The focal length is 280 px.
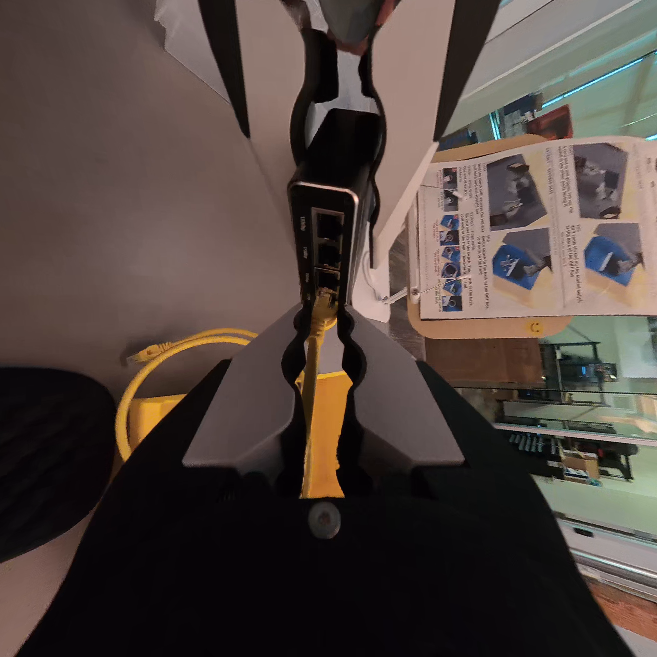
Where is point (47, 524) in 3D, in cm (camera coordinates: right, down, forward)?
(-19.9, 13.9, 19.6)

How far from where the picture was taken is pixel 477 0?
8.3cm

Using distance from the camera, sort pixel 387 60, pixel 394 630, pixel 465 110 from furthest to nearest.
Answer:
pixel 465 110, pixel 387 60, pixel 394 630

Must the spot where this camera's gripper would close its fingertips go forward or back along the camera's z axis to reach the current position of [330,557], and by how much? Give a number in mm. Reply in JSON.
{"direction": "back", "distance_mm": 108}

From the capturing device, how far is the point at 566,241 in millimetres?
417

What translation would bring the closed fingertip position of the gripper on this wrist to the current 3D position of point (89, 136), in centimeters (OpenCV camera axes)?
(-21.4, -16.3, 9.5)

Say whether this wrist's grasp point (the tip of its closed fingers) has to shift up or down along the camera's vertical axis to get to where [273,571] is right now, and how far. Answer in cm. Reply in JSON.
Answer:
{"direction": "down", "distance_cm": 5.1}

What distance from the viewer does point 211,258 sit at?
33.3 cm

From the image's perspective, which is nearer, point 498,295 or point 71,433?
point 71,433

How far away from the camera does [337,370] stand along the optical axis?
50.7 centimetres

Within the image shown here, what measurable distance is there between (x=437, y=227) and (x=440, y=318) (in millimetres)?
160

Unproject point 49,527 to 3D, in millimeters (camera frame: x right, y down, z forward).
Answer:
(-199, 142, 196)

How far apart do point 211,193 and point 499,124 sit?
154.89 inches

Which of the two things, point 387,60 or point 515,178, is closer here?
point 387,60

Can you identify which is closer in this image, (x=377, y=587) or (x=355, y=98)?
(x=377, y=587)

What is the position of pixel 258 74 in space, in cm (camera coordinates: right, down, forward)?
(-2.6, -9.5, 10.3)

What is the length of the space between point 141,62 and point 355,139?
33.4 cm

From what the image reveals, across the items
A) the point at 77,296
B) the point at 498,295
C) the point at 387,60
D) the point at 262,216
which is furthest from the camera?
the point at 498,295

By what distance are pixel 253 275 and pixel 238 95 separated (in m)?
0.278

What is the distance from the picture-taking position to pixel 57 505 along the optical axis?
20.1 centimetres

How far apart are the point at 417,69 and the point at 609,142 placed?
56.0cm

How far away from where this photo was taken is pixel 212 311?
0.327m

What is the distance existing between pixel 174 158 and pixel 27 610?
40.9 cm

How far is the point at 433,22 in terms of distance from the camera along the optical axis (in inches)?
3.44

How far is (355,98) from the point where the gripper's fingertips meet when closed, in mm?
574

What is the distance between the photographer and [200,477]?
0.202 ft

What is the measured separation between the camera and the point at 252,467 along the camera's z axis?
6.5 centimetres
